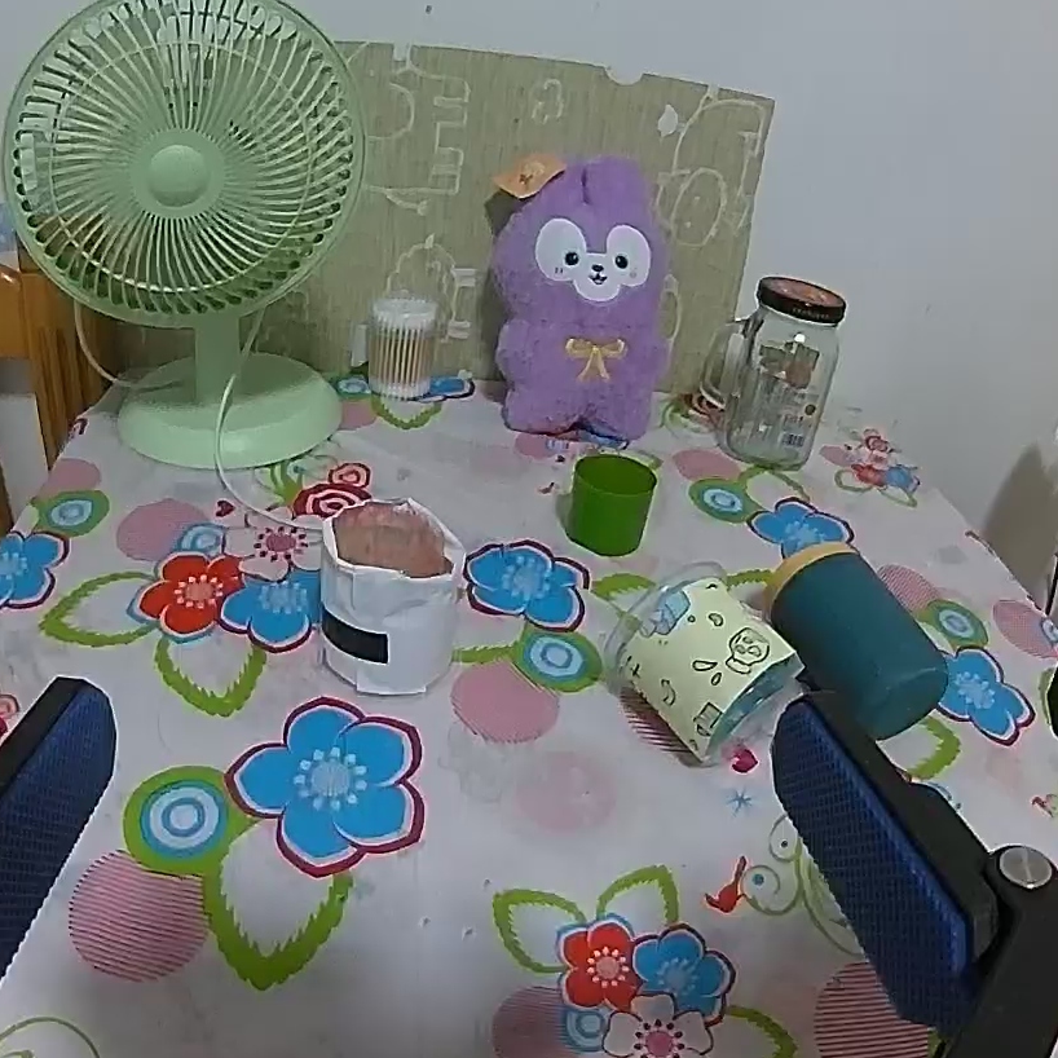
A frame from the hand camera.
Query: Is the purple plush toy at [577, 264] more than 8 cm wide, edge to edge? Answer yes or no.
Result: Yes.
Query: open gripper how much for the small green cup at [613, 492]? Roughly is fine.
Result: The small green cup at [613, 492] is approximately 5 cm in width.
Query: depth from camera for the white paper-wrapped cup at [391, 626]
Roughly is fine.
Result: From the look of it, the white paper-wrapped cup at [391, 626] is 35 cm from the camera.
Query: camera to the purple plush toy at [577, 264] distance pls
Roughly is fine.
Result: From the lens, the purple plush toy at [577, 264] is about 59 cm away.
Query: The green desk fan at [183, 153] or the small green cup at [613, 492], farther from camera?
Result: Depth comparison of the green desk fan at [183, 153] and the small green cup at [613, 492]: the farther is the small green cup.
